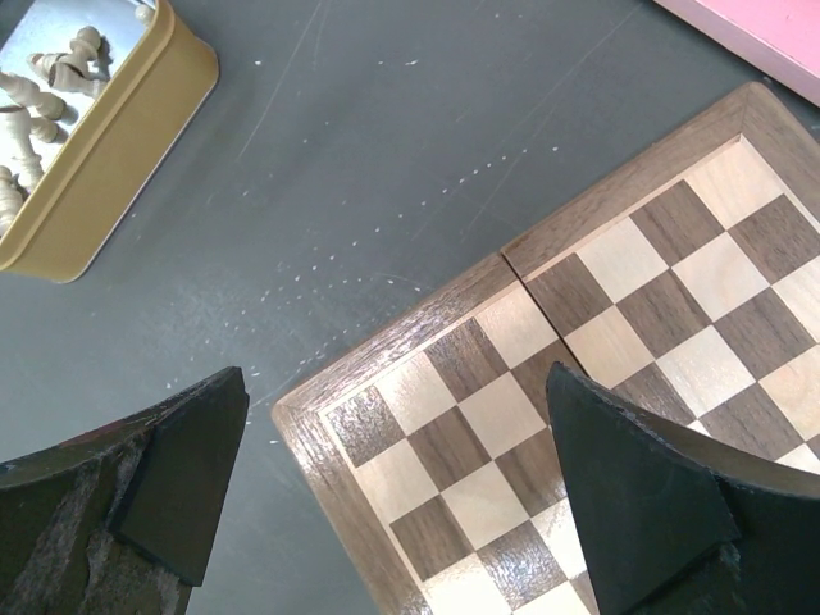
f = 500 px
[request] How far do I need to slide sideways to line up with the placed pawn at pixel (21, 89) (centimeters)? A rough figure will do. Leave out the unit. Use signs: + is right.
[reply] -24
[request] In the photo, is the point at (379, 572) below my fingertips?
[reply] yes
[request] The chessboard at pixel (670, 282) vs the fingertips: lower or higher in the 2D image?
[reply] higher
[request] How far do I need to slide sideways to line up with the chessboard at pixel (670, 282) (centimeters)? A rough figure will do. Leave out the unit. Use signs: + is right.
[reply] 12
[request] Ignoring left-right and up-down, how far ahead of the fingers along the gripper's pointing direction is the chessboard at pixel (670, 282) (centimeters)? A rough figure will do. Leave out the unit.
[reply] 8
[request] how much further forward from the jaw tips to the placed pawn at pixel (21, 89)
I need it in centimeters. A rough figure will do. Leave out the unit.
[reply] 22
